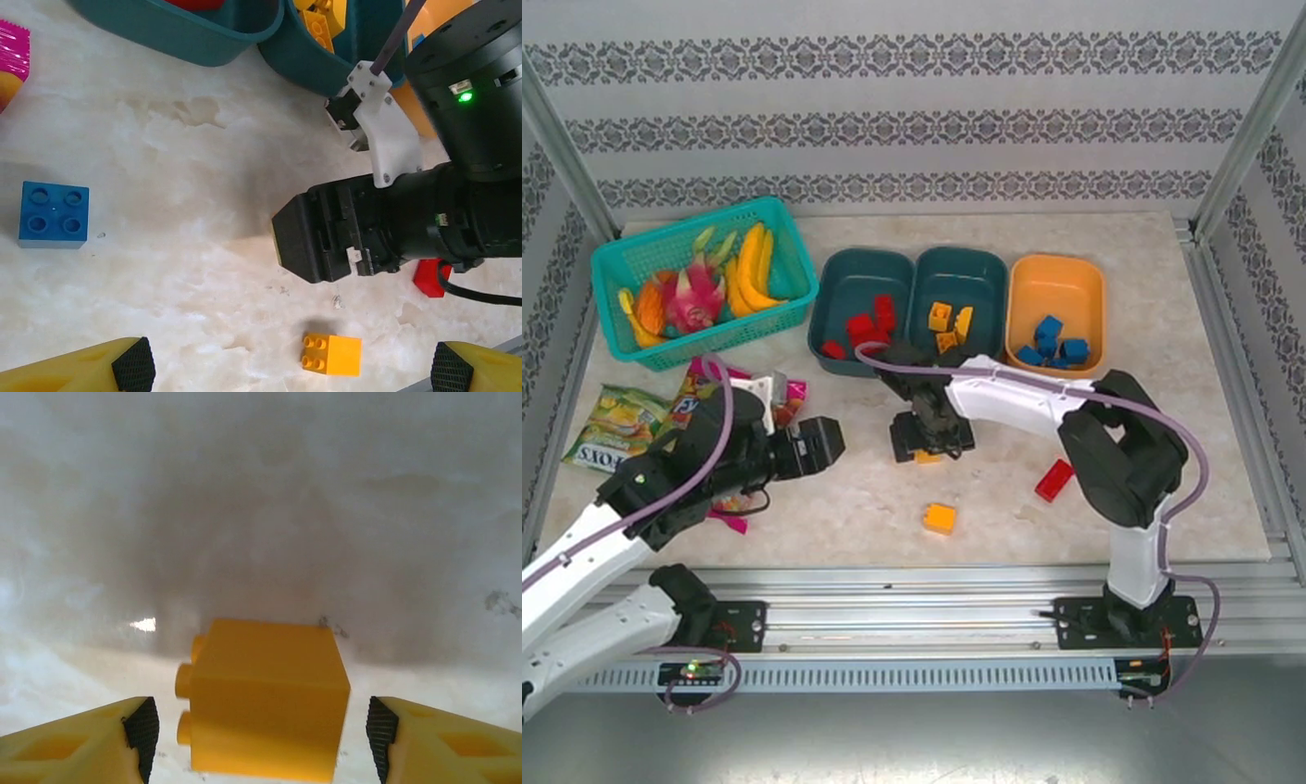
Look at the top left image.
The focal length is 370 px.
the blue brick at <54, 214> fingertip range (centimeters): 17
